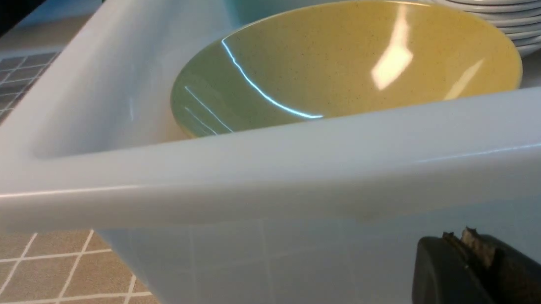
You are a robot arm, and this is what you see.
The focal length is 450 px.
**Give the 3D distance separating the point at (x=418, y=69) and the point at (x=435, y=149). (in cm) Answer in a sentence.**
My estimate is 24.4 cm.

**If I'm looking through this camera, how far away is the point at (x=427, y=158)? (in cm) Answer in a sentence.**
I'd say 11.8 cm.

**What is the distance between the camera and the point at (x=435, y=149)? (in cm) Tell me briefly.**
Estimated at 12.0 cm.

